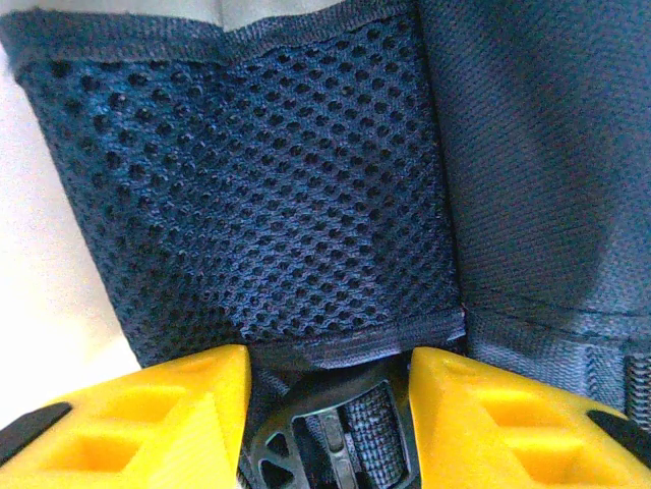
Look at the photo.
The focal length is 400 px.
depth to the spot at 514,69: 2.5 inches.
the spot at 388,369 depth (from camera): 3.6 inches.
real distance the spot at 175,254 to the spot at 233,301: 0.6 inches.
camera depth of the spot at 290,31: 3.1 inches.
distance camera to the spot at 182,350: 3.5 inches.
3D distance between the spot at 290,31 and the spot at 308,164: 1.0 inches.
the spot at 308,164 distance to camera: 3.2 inches.
